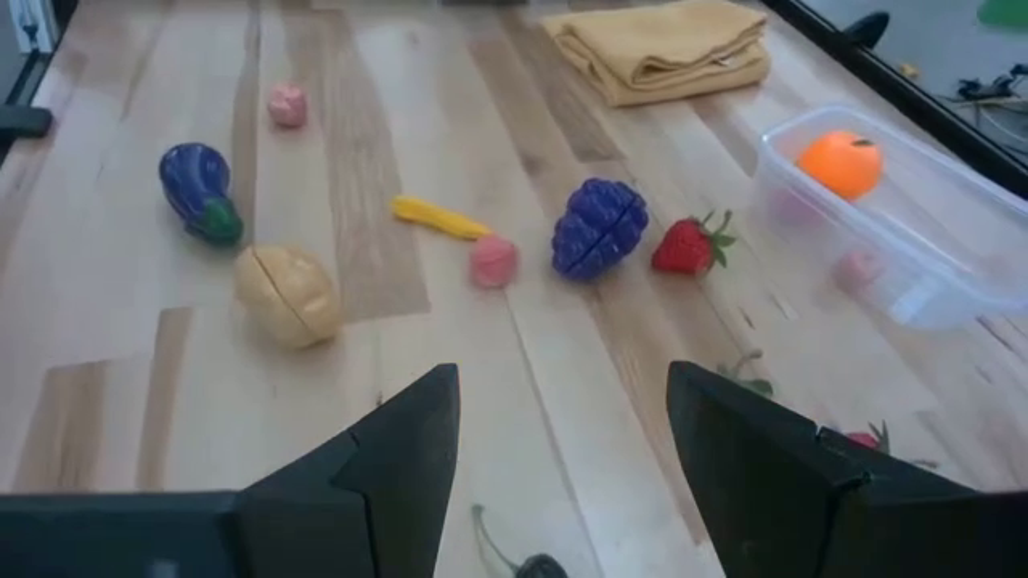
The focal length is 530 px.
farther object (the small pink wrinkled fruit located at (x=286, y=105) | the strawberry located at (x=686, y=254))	the small pink wrinkled fruit
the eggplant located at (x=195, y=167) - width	0.03 m
